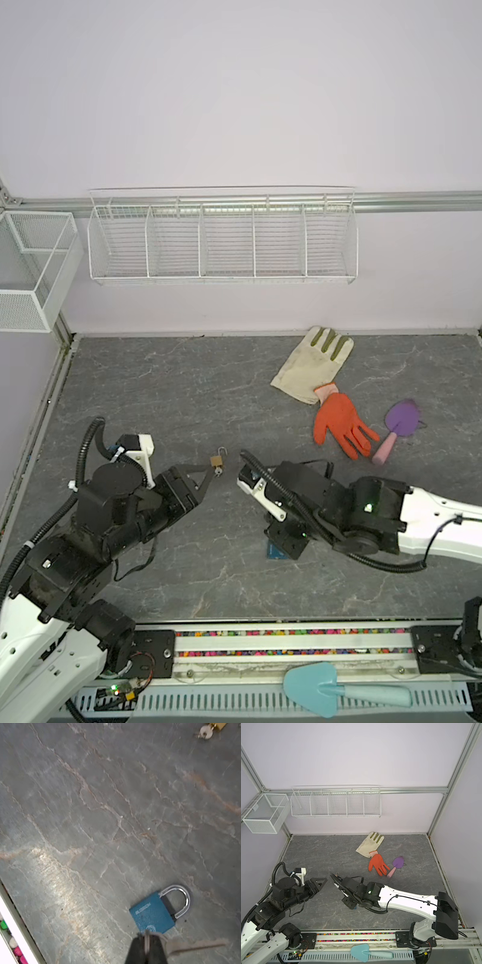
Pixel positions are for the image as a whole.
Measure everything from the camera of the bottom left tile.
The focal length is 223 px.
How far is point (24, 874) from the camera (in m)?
0.249
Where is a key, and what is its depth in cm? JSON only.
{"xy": [197, 945], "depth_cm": 23.7}
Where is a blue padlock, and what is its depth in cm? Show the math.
Position in the image: (154, 912)
Opposite edges: (137, 927), (189, 892)
Span in pixels = sqrt((189 - 137)^2 + (927 - 892)^2) = 63 px
Real span ≈ 6.4 cm
Depth = focal length * real span / span in pixels = 223 * 6.4 / 63 = 22.7 cm
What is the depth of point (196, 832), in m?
0.256
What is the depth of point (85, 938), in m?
0.238
